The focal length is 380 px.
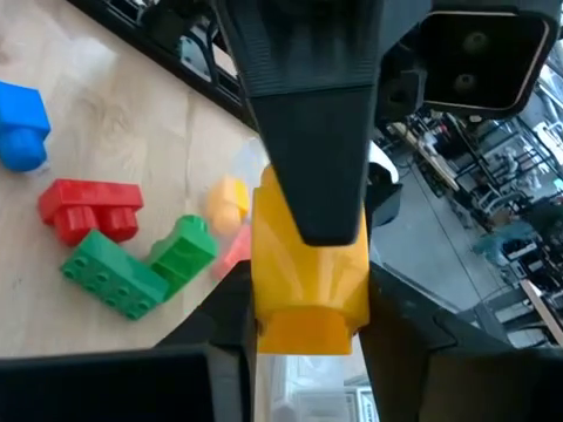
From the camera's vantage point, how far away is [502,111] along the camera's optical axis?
0.539ft

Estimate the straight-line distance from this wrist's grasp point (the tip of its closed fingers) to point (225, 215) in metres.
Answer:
0.26

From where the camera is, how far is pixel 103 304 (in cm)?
25.3

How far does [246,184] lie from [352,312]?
289 millimetres

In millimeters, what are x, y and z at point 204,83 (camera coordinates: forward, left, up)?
(509, 104, 171)

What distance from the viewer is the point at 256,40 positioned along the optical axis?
0.08 meters

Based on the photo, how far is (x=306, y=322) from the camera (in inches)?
3.48

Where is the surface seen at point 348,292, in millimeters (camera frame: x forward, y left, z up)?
(89, -16, -19)

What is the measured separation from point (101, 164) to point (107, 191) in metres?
0.07

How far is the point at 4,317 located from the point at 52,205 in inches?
2.89

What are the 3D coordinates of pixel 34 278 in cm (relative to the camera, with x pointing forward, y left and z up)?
(22.9, 15.3, -4.2)

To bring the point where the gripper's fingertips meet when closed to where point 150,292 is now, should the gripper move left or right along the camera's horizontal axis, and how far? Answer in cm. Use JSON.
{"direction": "left", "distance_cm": 9.5}

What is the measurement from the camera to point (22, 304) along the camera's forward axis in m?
0.22

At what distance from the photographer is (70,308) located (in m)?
0.23

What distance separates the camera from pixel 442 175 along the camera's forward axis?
9.025 ft

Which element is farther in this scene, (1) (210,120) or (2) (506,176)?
(2) (506,176)

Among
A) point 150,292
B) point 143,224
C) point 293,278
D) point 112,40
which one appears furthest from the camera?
point 112,40

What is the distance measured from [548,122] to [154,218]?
5602 millimetres

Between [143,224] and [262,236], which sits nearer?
[262,236]

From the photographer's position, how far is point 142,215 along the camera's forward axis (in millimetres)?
323

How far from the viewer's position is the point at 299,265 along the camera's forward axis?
90 mm

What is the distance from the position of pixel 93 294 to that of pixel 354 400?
7.48 inches

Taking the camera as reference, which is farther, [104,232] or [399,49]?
[104,232]

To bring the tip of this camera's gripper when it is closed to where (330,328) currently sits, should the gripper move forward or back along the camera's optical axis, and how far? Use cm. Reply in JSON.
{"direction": "back", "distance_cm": 2.0}

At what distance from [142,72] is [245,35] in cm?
41.9

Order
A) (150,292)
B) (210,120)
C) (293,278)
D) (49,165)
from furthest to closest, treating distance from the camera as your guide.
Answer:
(210,120) > (49,165) > (150,292) > (293,278)

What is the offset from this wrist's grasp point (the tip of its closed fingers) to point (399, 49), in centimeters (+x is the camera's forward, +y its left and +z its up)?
(4.9, -4.1, 8.6)
